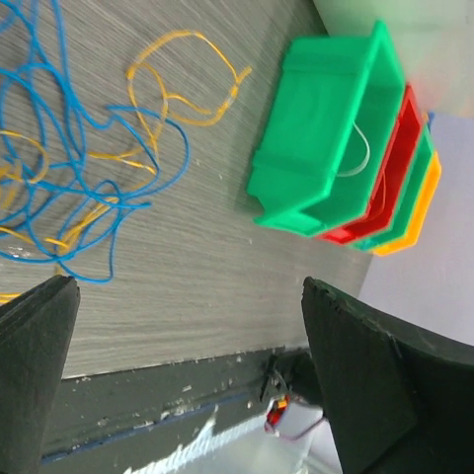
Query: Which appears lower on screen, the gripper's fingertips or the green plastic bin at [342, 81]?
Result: the gripper's fingertips
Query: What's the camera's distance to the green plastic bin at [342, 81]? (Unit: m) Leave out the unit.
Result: 0.310
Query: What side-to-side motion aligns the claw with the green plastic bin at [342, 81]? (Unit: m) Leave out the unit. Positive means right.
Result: +0.122
